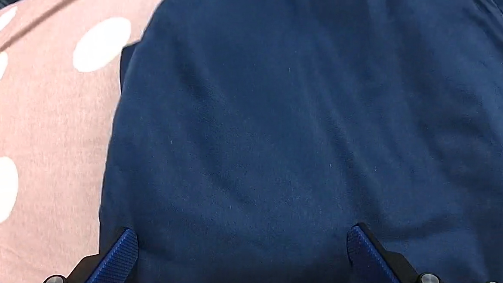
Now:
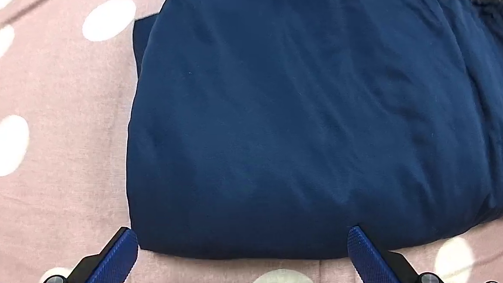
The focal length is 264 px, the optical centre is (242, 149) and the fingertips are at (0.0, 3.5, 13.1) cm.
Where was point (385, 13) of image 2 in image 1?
[442, 27]
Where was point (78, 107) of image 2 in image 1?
[65, 154]
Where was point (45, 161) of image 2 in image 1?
[34, 212]
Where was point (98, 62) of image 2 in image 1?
[87, 99]
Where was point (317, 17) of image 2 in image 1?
[352, 33]
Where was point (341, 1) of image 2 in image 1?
[386, 11]
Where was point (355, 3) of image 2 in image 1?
[404, 13]
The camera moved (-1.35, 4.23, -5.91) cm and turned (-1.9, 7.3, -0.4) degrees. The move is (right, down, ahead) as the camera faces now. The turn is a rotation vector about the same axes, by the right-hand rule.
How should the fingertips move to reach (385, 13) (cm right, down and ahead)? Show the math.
Match in image 1: (442, 27)
Lens distortion: too large to triangulate
Depth ≈ 20.6 cm
Right of the camera ≈ 13.9 cm
Down from the camera ≈ -13.3 cm
From the fingertips = (right, down, depth) - fingertips = (13.9, -13.3, 20.6) - (0.0, 3.5, 13.1) = (13.9, -16.8, 7.5) cm
Is that point where the fingertips would close? no
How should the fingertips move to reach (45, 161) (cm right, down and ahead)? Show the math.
Match in image 1: (34, 212)
Lens distortion: too large to triangulate
Depth ≈ 22.3 cm
Right of the camera ≈ -21.0 cm
Down from the camera ≈ 1.2 cm
From the fingertips = (right, down, depth) - fingertips = (-21.0, 1.2, 22.3) - (0.0, 3.5, 13.1) = (-21.0, -2.3, 9.2) cm
Is that point where the fingertips would close? no
